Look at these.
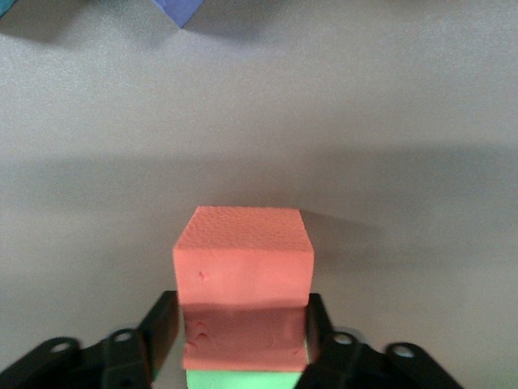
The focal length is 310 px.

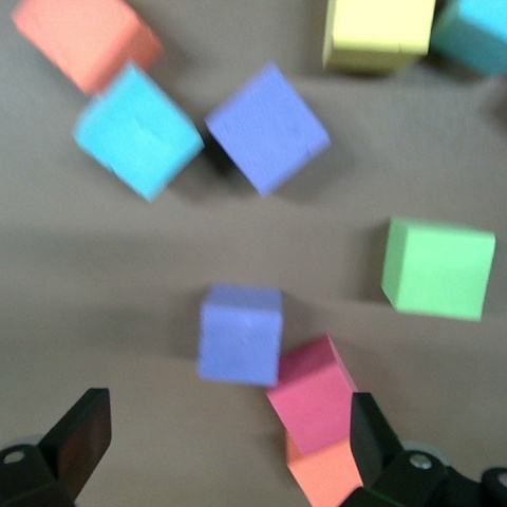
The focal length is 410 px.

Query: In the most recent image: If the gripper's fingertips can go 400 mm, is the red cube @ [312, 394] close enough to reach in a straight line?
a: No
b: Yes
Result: b
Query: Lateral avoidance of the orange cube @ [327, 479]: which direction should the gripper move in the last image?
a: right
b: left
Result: b
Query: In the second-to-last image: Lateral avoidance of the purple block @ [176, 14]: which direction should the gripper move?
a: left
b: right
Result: b
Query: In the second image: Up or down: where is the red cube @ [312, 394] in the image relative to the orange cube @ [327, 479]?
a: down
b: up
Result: b
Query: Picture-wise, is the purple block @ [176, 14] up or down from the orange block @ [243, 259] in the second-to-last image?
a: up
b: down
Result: a
